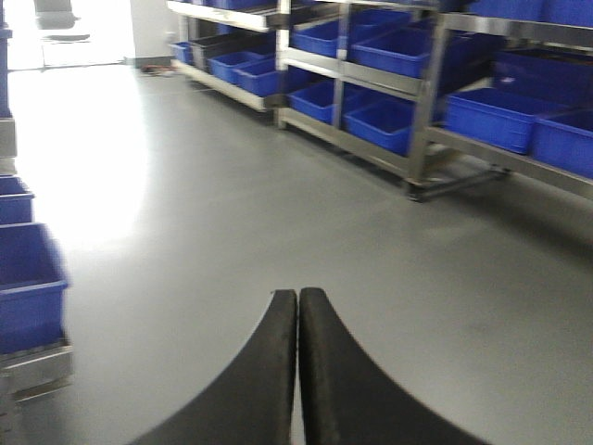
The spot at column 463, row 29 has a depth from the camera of 6 feet.
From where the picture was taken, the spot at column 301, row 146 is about 10 feet away.
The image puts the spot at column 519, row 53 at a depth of 7 feet.
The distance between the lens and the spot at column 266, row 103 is 11 feet.
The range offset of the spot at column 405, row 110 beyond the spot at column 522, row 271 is 3 feet.
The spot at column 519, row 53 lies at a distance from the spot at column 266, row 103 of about 6 feet.
